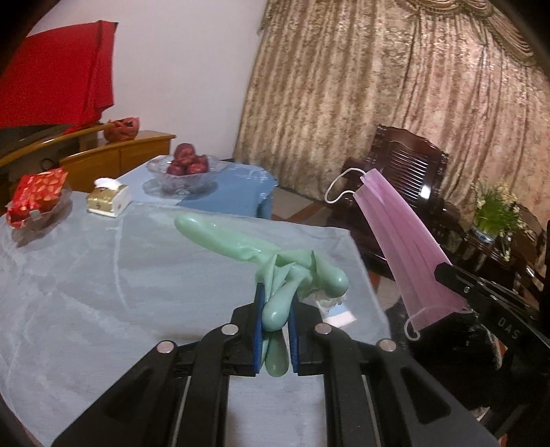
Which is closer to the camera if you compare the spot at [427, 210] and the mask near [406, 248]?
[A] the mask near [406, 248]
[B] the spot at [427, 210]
A

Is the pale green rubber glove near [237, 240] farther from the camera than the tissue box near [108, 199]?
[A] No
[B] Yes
A

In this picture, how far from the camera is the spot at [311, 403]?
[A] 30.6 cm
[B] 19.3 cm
B

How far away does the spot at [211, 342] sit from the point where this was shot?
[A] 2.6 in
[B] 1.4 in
A

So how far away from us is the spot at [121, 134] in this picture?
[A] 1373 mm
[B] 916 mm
B

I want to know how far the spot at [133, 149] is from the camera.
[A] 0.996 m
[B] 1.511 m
A

